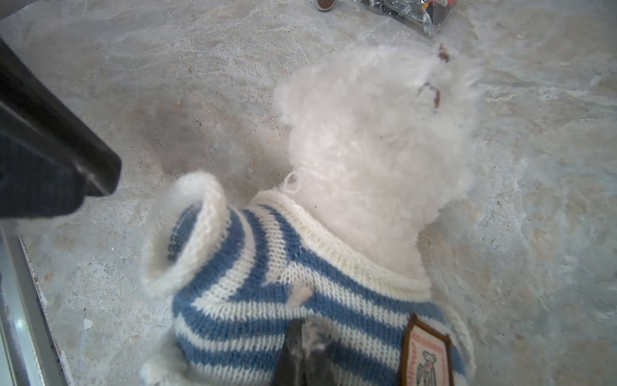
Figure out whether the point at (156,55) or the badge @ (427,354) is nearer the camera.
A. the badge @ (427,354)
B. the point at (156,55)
A. the badge @ (427,354)
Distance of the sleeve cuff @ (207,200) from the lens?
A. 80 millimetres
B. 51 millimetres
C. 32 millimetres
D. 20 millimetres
A. 80 millimetres
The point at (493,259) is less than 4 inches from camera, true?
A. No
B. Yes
A. No
